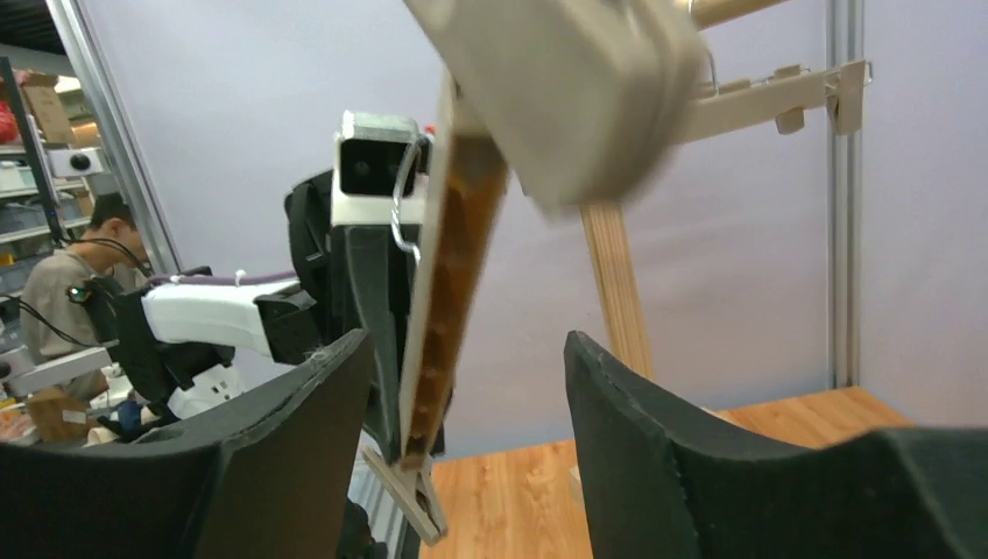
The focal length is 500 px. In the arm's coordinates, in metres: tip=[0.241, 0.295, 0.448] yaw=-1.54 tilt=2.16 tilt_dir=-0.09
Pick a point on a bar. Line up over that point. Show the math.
Bar: pixel (453, 267)
Spot straight below the gripper: (469, 342)
Gap right in the image ≈ -0.001 m
Gap up in the image ≈ 0.001 m
Image right, in the arm's axes = (cos(yaw), sin(yaw)) = (cos(-1.54), sin(-1.54)) = (0.031, -1.000)
Image up, in the arm's axes = (-sin(yaw), cos(yaw)) = (1.000, 0.031)
Move = gap right * image right + gap up * image up = -0.001 * (0.031, -1.000) + 0.001 * (1.000, 0.031) = (0.001, 0.001) m
New position = tip + move = (0.241, 0.295) + (0.001, 0.001) = (0.242, 0.296) m
Distance to move = sqrt(0.001^2 + 0.001^2) = 0.001 m
Lined up to begin with (within 0.02 m)? 0.001 < 0.02, so yes
